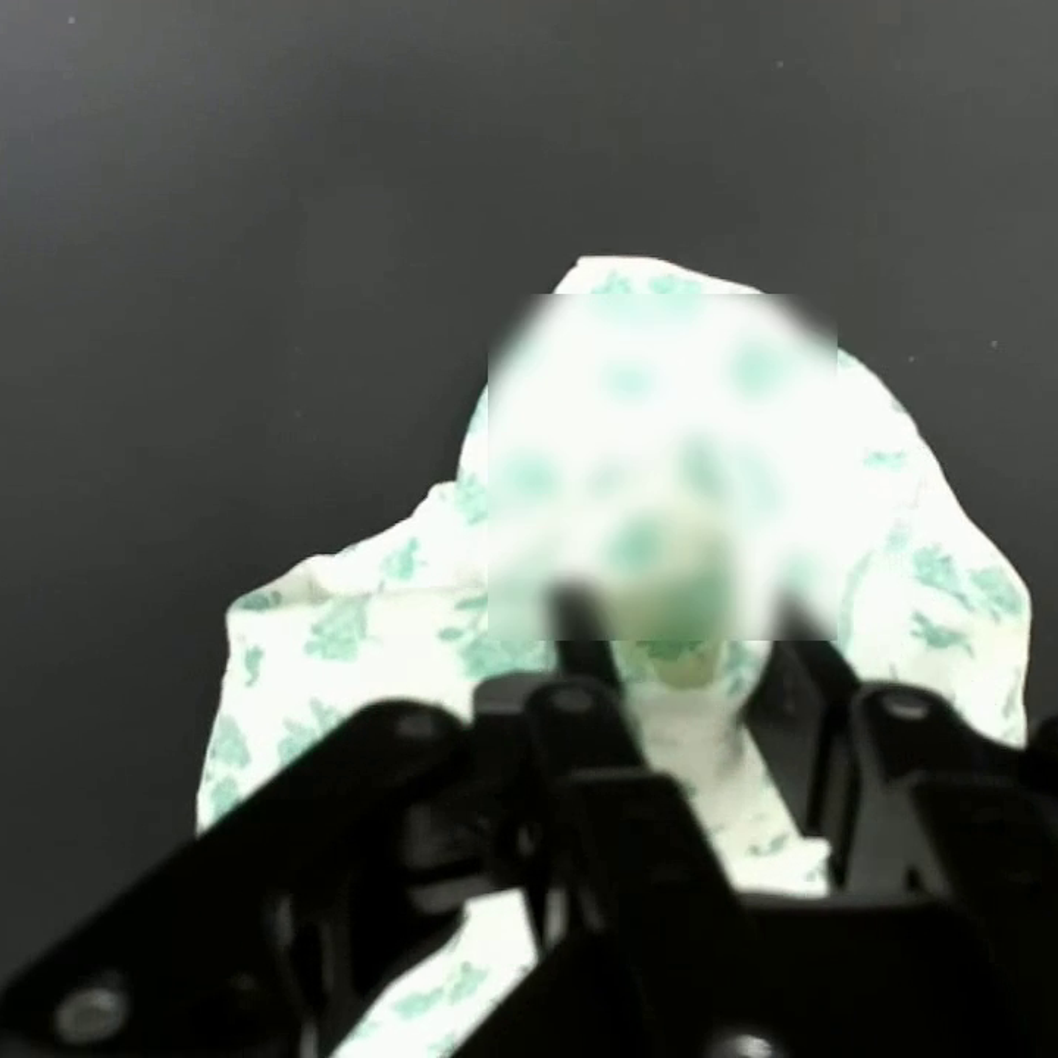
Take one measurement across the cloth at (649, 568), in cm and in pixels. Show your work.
Physical size ~ 14.7 cm
Edge pixels: (370, 536), (1029, 612)
Size in the image = sqrt((1029 - 370)**2 + (612 - 536)**2) = 663 px
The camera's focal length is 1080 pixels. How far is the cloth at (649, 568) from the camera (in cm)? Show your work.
Distance from the camera = focal length * physical size / size in the image = 1080 * 14.7 / 663 = 23.9 cm
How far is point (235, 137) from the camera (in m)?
0.231
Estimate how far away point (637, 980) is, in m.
0.075
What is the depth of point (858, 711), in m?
0.128
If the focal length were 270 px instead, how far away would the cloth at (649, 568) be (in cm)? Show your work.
Distance from the camera = focal length * physical size / size in the image = 270 * 14.7 / 663 = 6.0 cm
